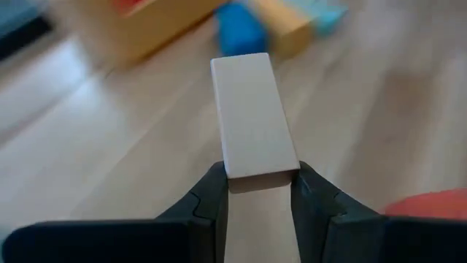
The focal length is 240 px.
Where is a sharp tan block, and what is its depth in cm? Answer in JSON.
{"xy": [251, 116], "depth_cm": 10.3}
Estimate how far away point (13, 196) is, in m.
0.161
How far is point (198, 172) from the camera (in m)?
0.164
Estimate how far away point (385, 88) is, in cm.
19.5
